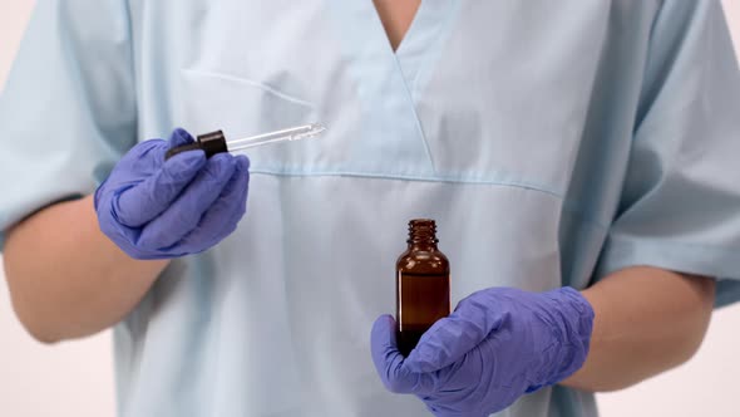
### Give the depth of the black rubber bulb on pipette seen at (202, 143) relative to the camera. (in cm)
91.6 cm

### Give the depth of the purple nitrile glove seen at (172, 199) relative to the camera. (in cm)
91.4 cm

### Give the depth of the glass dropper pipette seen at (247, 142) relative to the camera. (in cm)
95.4 cm

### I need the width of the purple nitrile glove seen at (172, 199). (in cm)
9.9 cm

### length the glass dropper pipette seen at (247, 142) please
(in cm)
10.3 cm

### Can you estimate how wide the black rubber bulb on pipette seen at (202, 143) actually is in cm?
1.5 cm

